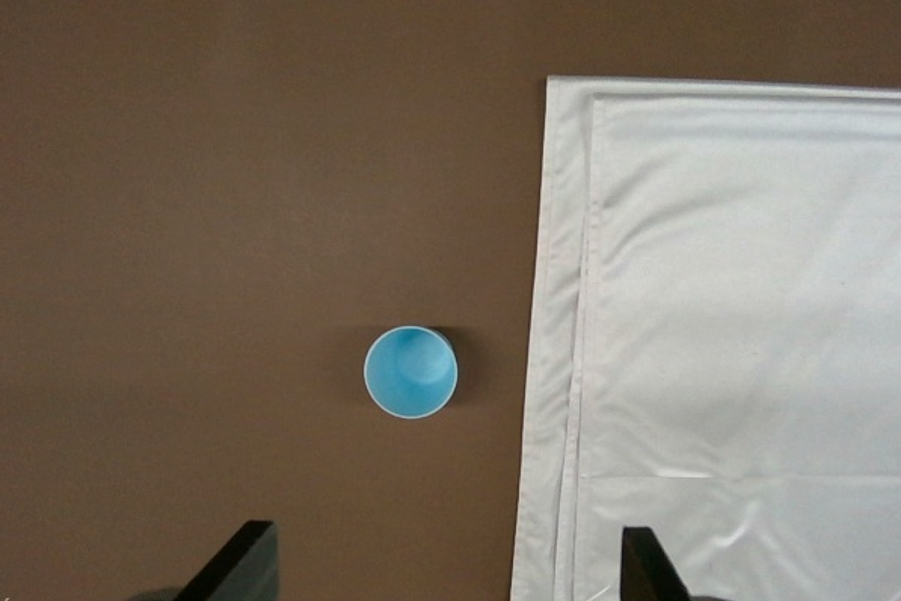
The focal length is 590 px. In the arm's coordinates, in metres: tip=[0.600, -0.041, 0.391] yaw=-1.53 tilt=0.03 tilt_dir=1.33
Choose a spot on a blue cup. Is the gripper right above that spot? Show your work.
Blue cup: at (411, 363)
Going straight down, the gripper lands at: (491, 365)
Error right in the image ≈ -0.076 m
Error up in the image ≈ 0.004 m
Image right, in the arm's axes = (cos(yaw), sin(yaw)) = (cos(-1.53), sin(-1.53)) = (0.041, -0.999)
Image up, in the arm's axes = (-sin(yaw), cos(yaw)) = (0.999, 0.041)
Move = error right * image right + error up * image up = -0.076 * (0.041, -0.999) + 0.004 * (0.999, 0.041) = (0.001, 0.076) m
Goal = tip + move = (0.600, -0.041) + (0.001, 0.076) = (0.601, 0.035) m
Distance to move = sqrt(0.001^2 + 0.076^2) = 0.076 m
Lined up (within 0.02 m)? 0.076 >= 0.02, so no
